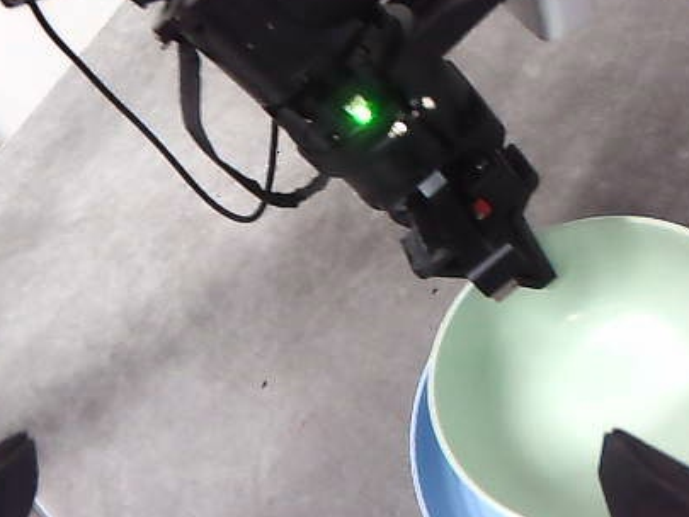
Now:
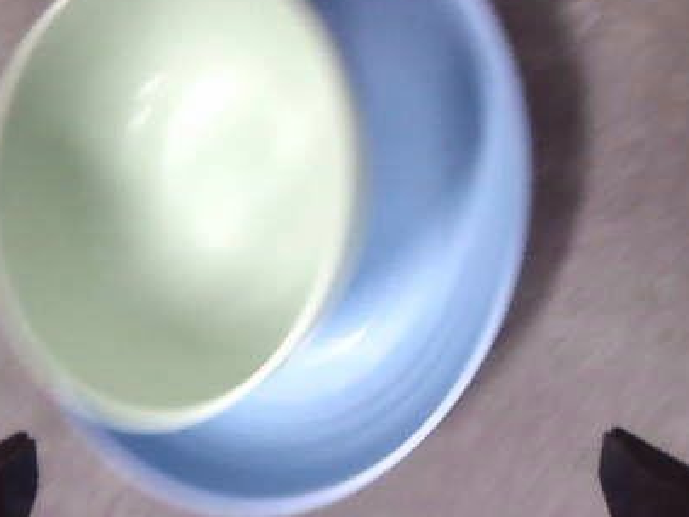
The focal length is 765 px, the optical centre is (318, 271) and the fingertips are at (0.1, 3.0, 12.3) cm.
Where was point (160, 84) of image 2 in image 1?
[601, 301]
